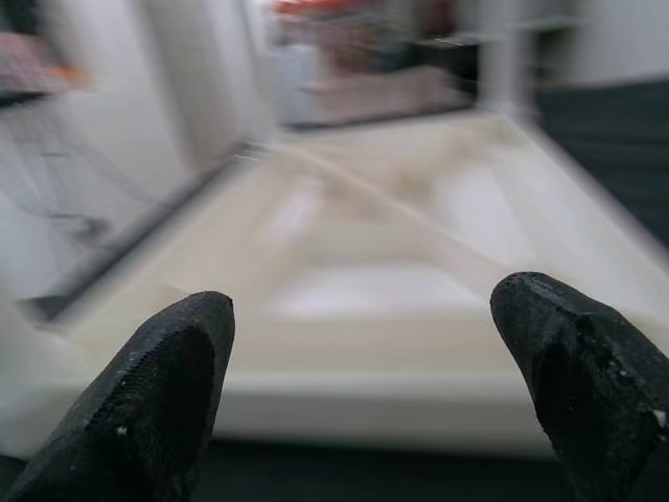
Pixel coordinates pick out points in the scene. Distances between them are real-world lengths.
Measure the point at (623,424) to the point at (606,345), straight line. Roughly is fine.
1 cm
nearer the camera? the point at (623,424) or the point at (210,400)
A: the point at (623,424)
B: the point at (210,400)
A: the point at (623,424)
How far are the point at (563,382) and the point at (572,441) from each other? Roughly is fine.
1 cm
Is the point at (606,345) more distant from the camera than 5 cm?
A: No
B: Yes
B: Yes
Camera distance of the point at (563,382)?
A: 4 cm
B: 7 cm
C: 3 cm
B: 7 cm
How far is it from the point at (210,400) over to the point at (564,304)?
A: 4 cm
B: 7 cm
B: 7 cm
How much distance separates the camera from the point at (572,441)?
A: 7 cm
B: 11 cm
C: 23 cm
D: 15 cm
A: 7 cm
